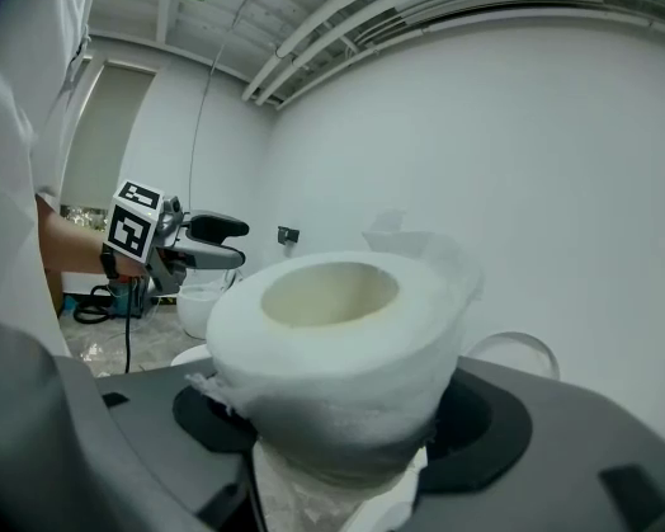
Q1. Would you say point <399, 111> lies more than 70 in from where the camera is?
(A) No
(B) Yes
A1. A

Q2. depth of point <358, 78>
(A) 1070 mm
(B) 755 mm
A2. A

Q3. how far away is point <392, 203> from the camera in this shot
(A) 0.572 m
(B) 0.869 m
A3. B

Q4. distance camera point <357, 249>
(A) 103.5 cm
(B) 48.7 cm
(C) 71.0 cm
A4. A

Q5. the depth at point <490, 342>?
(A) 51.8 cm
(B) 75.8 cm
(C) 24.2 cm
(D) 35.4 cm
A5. A

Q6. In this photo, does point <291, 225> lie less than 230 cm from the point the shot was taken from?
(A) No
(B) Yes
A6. B

